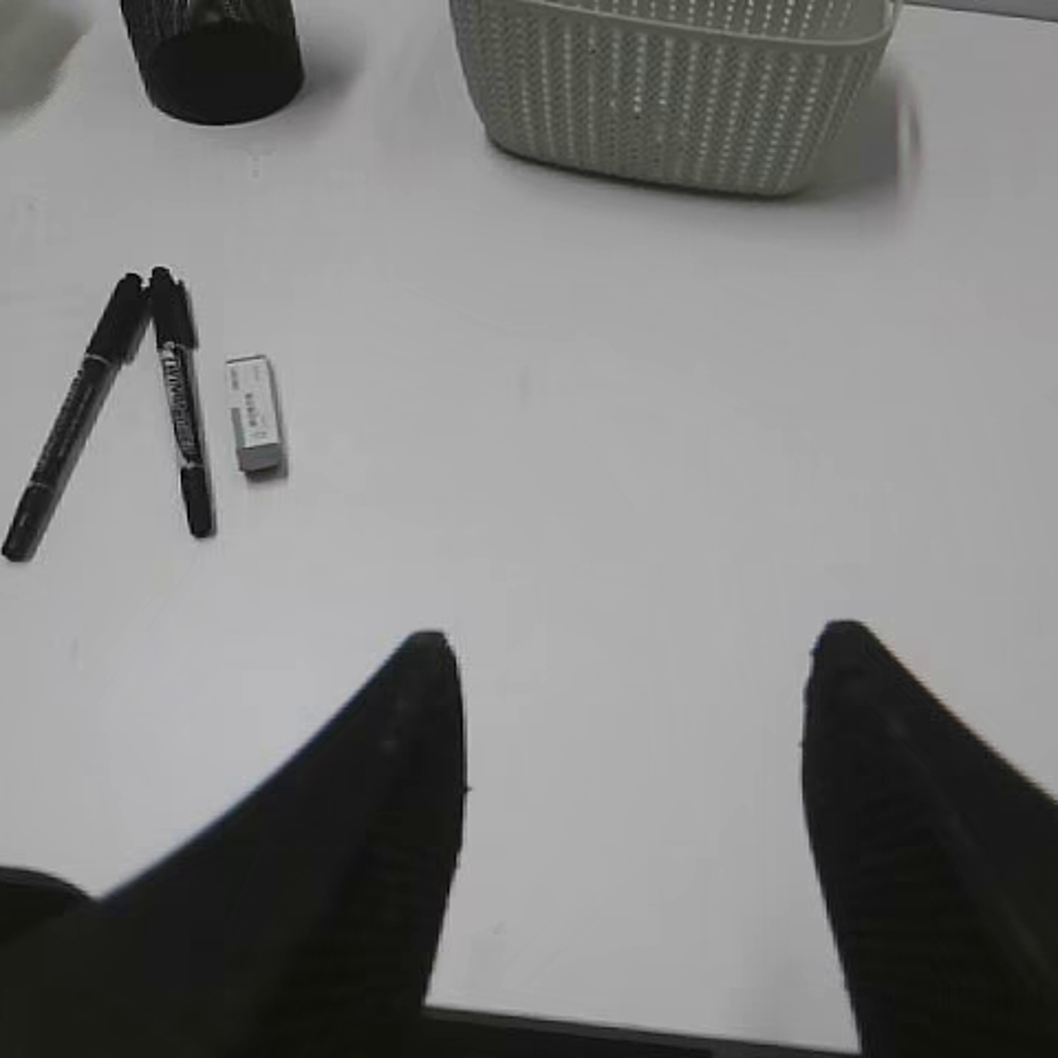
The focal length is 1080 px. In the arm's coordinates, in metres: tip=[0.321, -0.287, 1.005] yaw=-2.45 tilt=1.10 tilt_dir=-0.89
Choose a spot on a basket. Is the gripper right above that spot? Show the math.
Basket: at (682, 91)
Going straight down, the gripper lands: below the image
Gap right in the image: about 0.029 m
Gap up in the image: about 0.366 m
Image right, in the arm's axes = (cos(yaw), sin(yaw)) = (cos(-2.45), sin(-2.45)) = (-0.770, -0.638)
Image up, in the arm's axes = (-sin(yaw), cos(yaw)) = (0.638, -0.770)
Move = gap right * image right + gap up * image up = 0.029 * (-0.770, -0.638) + 0.366 * (0.638, -0.770) = (0.211, -0.300) m
Goal = tip + move = (0.321, -0.287) + (0.211, -0.300) = (0.532, -0.587) m
Length of the move = sqrt(0.211^2 + (-0.300)^2) = 0.367 m
Lined up (within 0.02 m)? 0.367 >= 0.02, so no
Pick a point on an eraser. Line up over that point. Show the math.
Eraser: at (258, 417)
Going straight down, the gripper lands: below the image
Gap right in the image: about -0.130 m
Gap up in the image: about 0.215 m
Image right, in the arm's axes = (cos(yaw), sin(yaw)) = (cos(-2.45), sin(-2.45)) = (-0.770, -0.638)
Image up, in the arm's axes = (-sin(yaw), cos(yaw)) = (0.638, -0.770)
Move = gap right * image right + gap up * image up = -0.130 * (-0.770, -0.638) + 0.215 * (0.638, -0.770) = (0.237, -0.083) m
Goal = tip + move = (0.321, -0.287) + (0.237, -0.083) = (0.558, -0.370) m
Length of the move = sqrt(0.237^2 + (-0.083)^2) = 0.251 m
Lined up to begin with (within 0.02 m)? 0.251 >= 0.02, so no
